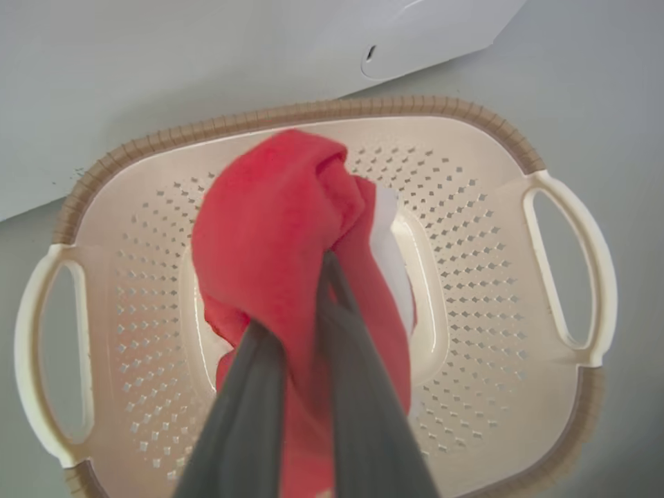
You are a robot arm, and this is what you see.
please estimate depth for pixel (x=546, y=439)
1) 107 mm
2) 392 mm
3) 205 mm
3) 205 mm
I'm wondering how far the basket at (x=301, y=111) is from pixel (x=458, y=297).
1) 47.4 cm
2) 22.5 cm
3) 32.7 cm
2) 22.5 cm
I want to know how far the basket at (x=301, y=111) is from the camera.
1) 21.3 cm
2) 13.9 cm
1) 21.3 cm
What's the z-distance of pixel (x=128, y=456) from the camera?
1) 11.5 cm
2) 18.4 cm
2) 18.4 cm
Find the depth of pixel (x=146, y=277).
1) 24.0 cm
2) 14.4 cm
1) 24.0 cm
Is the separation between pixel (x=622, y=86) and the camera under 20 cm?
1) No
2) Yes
1) No
